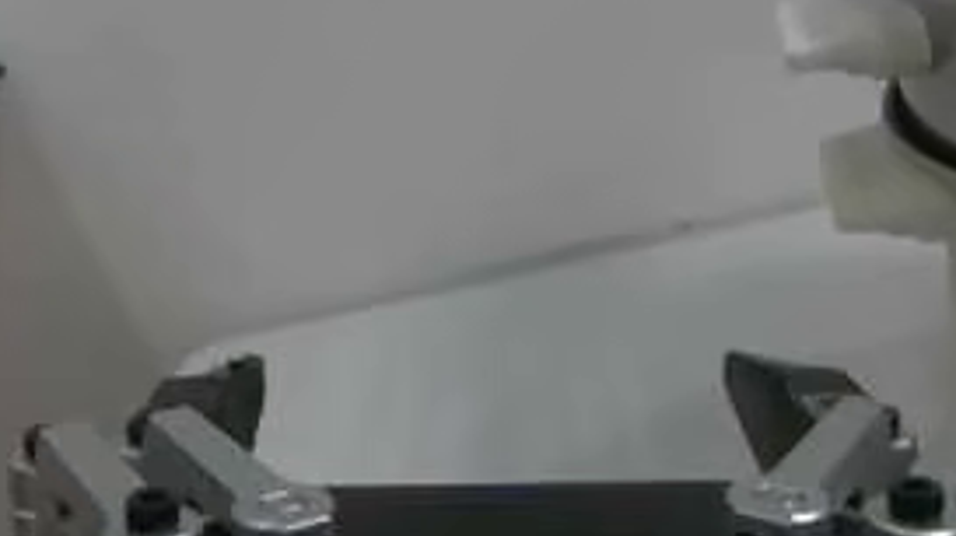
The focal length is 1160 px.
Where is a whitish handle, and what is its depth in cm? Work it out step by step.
Location: (852, 29)
Edges: (782, 24), (926, 24)
Apparent size = 926 - 782 = 144 px
True size ≈ 5.0 cm
Distance = focal length × true size / apparent size = 1160 × 5.0 / 144 = 40.3 cm
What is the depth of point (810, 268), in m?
0.665
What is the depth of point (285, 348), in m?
0.765
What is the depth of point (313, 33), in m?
0.761
